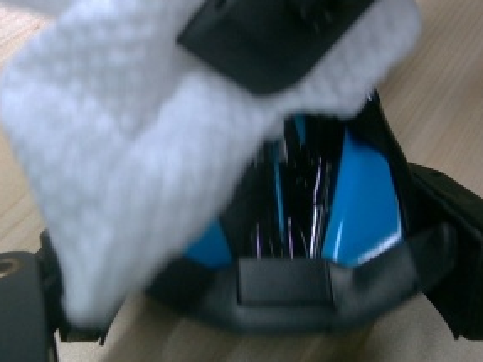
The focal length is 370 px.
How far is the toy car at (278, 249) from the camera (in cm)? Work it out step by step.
Physical size ≈ 5.3 cm
Opposite edges: (175, 307), (409, 176)
Apparent size = √((409 - 175)² + (307 - 176)²) = 268 px
Depth = focal length × physical size / apparent size = 370 × 5.3 / 268 = 7.3 cm
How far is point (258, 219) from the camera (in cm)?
7.3
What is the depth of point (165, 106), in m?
0.064
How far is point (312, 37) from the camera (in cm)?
6.5
